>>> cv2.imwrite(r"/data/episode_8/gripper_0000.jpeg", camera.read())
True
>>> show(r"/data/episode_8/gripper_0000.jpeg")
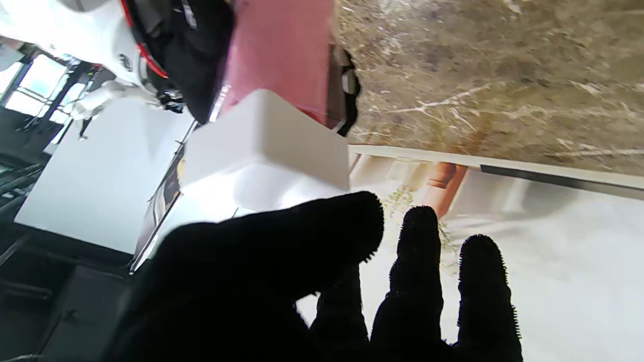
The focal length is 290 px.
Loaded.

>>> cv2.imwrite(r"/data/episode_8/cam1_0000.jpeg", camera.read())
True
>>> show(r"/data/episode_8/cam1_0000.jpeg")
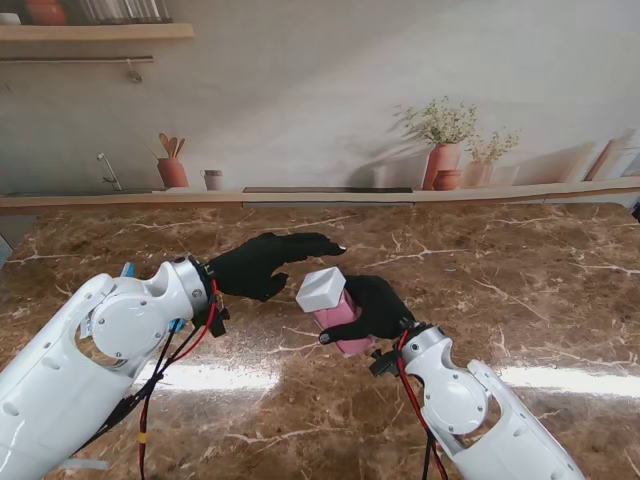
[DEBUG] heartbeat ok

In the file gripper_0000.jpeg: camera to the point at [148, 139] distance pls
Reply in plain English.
10.4 ft from the camera.
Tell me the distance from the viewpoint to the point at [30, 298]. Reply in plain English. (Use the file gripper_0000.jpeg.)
9.6 ft, roughly.
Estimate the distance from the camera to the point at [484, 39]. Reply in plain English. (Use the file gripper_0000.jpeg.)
It's 1.0 ft away.
